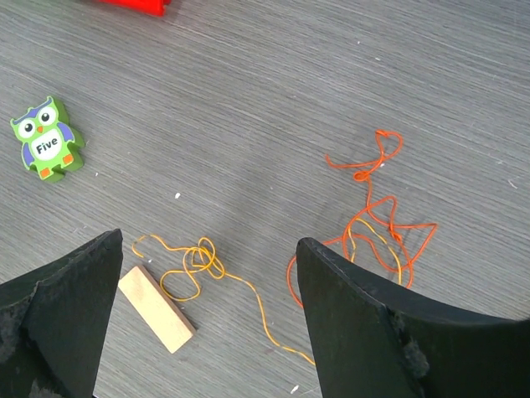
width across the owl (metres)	0.053
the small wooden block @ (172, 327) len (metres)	0.074
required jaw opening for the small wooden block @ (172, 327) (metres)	0.027
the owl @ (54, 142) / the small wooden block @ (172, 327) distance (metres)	0.194
